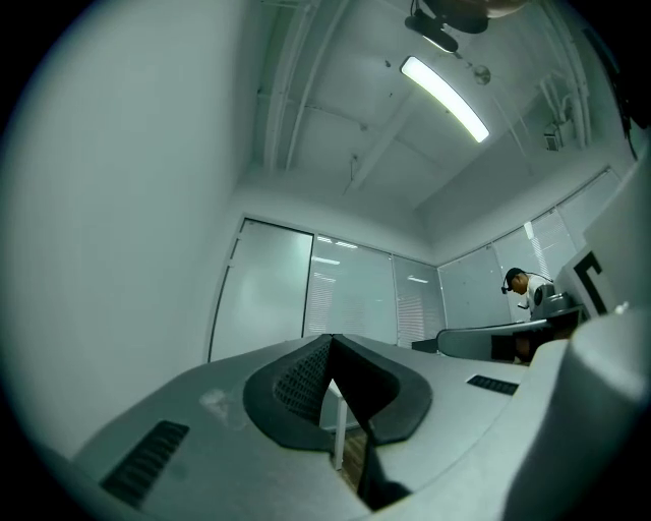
Point (467, 291) closer than 0.89 m to the lens? True or false?
Answer:
False
what is distance of point (305, 153) to the camera
(in m)
Answer:
2.10 m
Work out how far point (356, 150) is from the camera's viewpoint. (in m)
Answer:
2.06 m
farther from camera: point (345, 257) or point (438, 259)?
Answer:
Point (438, 259)
Range to point (350, 174) in m?
Answer:
2.47 m
How long would a straight line from point (467, 291) to point (438, 259) be in m?
Answer:
0.82 m
Tell me the distance from the viewpoint to point (251, 270). (in m)
Answer:
1.53 m
Point (356, 150) from point (350, 174), distance in m?
Answer:
0.46 m
